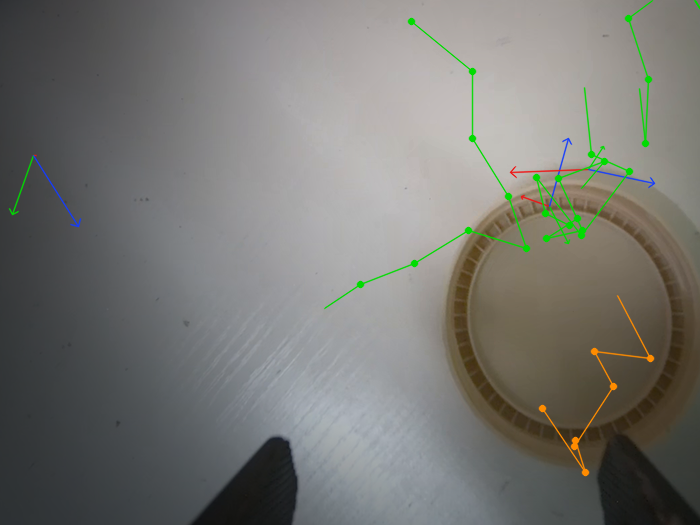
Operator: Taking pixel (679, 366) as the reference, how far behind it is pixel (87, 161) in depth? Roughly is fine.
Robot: 93 millimeters.
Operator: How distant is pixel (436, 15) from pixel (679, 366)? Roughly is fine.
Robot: 150 millimeters.
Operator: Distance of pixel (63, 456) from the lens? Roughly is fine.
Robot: 211 millimeters.
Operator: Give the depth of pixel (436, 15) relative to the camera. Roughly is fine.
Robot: 171 millimeters.
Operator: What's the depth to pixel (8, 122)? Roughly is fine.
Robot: 242 millimeters.
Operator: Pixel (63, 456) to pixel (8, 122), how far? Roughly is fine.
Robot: 144 millimeters.
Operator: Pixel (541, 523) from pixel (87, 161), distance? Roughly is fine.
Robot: 228 millimeters.
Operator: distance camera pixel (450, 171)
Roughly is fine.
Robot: 164 millimeters.
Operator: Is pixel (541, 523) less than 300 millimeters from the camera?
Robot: Yes.
